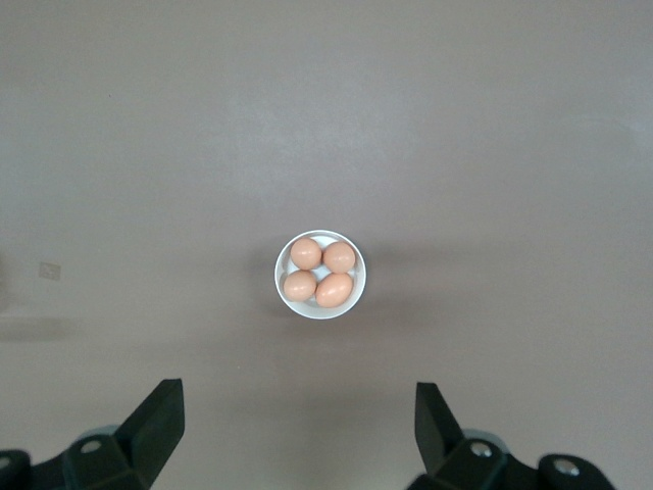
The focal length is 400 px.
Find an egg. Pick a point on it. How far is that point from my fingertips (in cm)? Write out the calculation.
Where the fingertips would meet: at (303, 390), depth ≈ 16.4 cm
Egg: at (334, 290), depth ≈ 51.6 cm
Forward = object depth - fingertip depth = 51.6 - 16.4 = 35.2 cm
Right of the fingertips ≈ 1.7 cm
Down from the fingertips ≈ -0.3 cm
Distance = √(forward² + right² + down²) = √(35.2² + 1.7² + (-0.3)²) = 35.2 cm
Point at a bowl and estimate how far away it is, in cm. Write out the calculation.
Location: (307, 308)
Edges: (274, 274), (365, 274)
Apparent size = 365 - 274 = 91 px
Actual size ≈ 12.1 cm
Distance from the camera = focal length × actual size / apparent size = 400 × 12.1 / 91 = 53.2 cm
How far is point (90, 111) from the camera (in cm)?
53.0
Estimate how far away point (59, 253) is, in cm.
55.7
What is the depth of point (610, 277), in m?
0.567
